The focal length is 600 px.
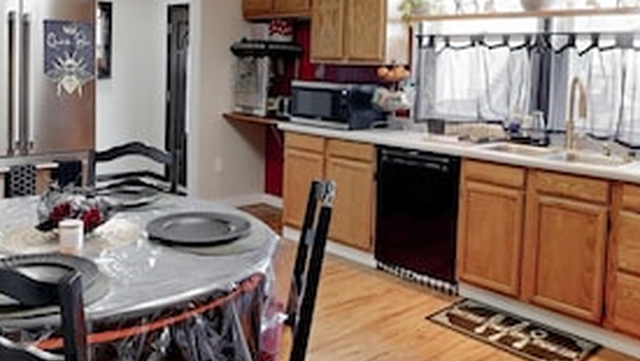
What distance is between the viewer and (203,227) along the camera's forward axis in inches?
76.0

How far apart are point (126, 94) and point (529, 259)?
195 inches

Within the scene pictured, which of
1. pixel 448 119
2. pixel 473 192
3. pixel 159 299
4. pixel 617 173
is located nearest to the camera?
pixel 159 299

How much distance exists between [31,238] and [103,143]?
5.18m

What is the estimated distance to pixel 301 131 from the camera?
4.53m

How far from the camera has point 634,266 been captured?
3.09 m

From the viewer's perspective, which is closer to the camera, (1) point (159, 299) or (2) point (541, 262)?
(1) point (159, 299)

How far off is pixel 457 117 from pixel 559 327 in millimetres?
1570

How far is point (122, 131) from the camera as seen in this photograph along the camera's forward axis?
6799 millimetres

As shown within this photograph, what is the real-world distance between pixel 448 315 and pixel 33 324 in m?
2.70

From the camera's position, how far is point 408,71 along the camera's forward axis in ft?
14.8

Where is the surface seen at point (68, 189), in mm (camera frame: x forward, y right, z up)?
(2226, -964, -27)

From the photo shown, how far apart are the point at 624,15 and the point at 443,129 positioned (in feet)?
4.38

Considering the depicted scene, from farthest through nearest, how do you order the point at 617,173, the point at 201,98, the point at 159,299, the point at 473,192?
1. the point at 201,98
2. the point at 473,192
3. the point at 617,173
4. the point at 159,299

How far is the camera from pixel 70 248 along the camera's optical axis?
5.55ft

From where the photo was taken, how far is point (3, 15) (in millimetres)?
3314

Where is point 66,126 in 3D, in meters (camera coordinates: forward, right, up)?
(3.73, -1.65, 0.36)

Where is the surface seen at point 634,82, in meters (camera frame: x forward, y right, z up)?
(3.58, 1.78, 0.59)

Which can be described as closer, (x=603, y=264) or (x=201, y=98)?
(x=603, y=264)

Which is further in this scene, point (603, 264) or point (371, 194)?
point (371, 194)

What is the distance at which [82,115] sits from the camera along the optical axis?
3801mm

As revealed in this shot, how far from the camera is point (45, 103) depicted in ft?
11.8

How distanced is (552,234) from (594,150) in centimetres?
72
